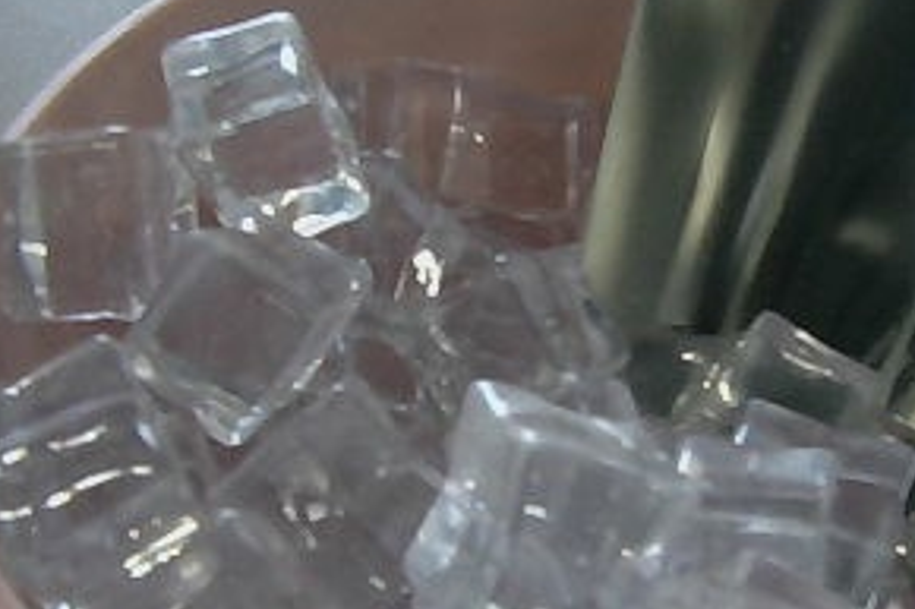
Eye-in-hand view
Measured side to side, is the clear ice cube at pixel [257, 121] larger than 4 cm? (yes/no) no
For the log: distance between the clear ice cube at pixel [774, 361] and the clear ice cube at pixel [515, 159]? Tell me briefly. Around 6.7 cm, point to point.
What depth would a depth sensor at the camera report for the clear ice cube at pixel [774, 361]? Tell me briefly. 21.4 cm, roughly.
